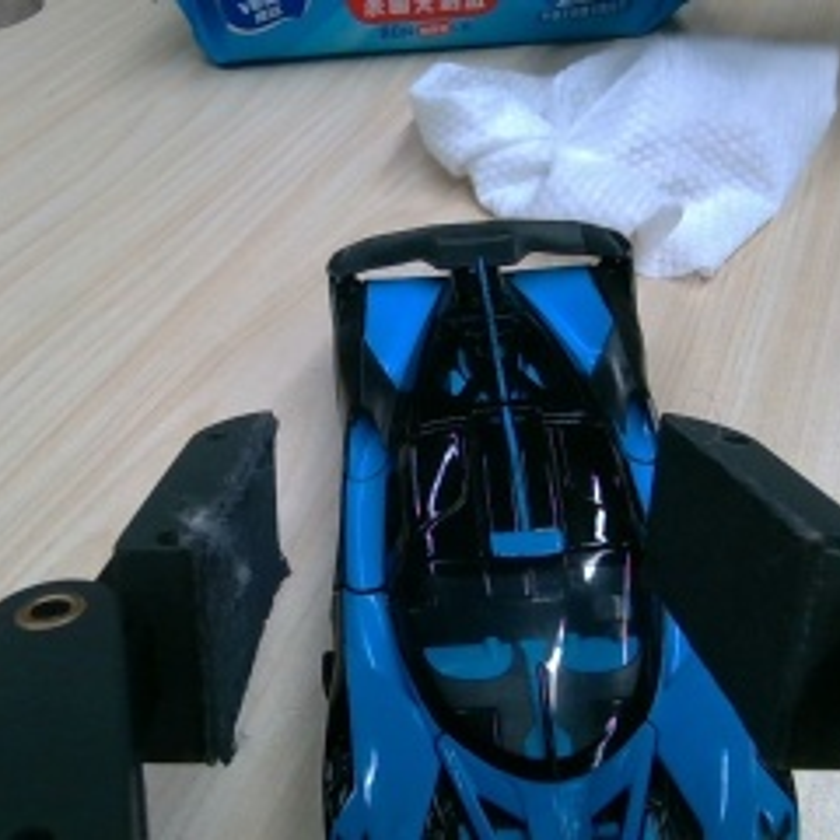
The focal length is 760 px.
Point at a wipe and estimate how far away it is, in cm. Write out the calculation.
Position in the image: (652, 145)
Opposite edges: (435, 155), (810, 155)
Size in pixels = 810 - 435 = 375 px
Physical size ~ 11.7 cm
Distance = focal length * physical size / size in pixels = 760 * 11.7 / 375 = 23.7 cm
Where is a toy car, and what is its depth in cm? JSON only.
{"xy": [530, 712], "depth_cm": 11.4}
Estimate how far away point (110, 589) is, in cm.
6.9
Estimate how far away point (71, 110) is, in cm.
29.8
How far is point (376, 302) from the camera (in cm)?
16.7
